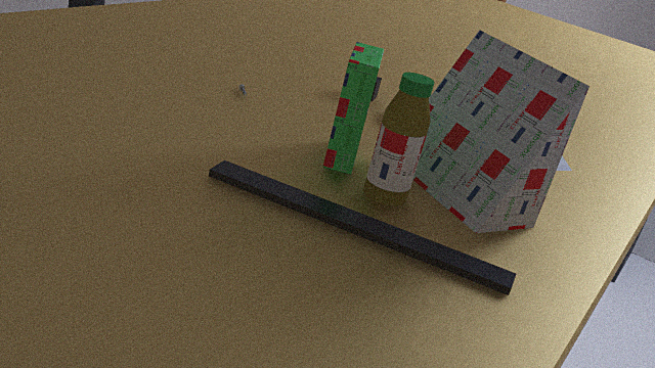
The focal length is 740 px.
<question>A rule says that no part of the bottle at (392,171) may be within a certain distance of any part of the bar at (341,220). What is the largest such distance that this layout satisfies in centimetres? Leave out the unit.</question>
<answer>4.7</answer>
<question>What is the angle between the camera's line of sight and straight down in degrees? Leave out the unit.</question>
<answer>65</answer>
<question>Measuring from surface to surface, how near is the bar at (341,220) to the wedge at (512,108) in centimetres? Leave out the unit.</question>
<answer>6.1</answer>
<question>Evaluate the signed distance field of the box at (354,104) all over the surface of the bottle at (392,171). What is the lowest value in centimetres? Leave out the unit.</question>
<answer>2.3</answer>
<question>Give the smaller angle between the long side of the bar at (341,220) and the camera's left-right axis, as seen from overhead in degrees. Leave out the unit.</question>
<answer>22</answer>
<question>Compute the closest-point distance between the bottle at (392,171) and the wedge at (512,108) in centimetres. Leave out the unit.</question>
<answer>3.1</answer>
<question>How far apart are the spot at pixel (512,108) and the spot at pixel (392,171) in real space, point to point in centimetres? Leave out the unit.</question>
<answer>13.6</answer>
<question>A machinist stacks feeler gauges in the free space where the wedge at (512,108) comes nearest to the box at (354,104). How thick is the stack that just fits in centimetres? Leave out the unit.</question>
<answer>3.2</answer>
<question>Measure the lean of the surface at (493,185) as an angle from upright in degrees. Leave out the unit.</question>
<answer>27</answer>
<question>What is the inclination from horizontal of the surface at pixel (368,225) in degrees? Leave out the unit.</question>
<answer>1</answer>
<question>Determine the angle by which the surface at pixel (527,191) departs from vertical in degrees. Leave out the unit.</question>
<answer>0</answer>
